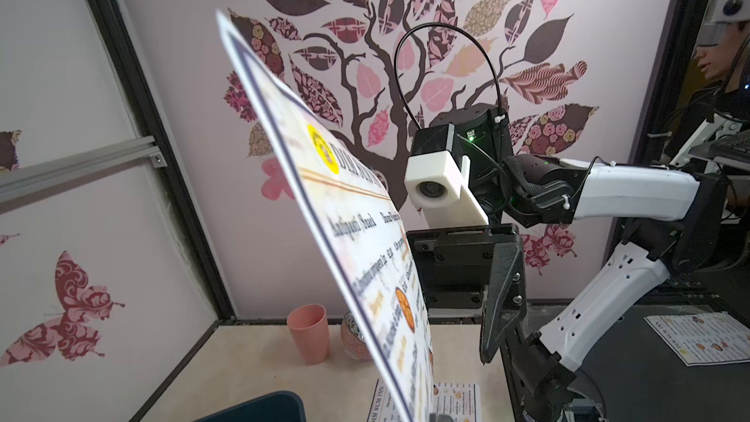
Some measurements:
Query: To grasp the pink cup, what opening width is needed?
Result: 7.1 cm
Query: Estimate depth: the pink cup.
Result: 72.0 cm
